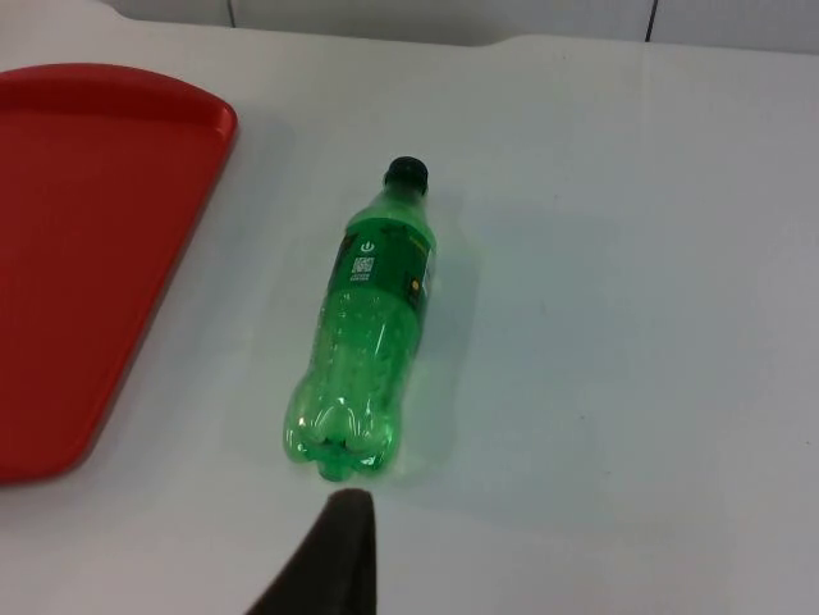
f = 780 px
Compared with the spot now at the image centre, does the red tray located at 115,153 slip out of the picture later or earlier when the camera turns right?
Earlier.

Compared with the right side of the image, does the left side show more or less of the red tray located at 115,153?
More.

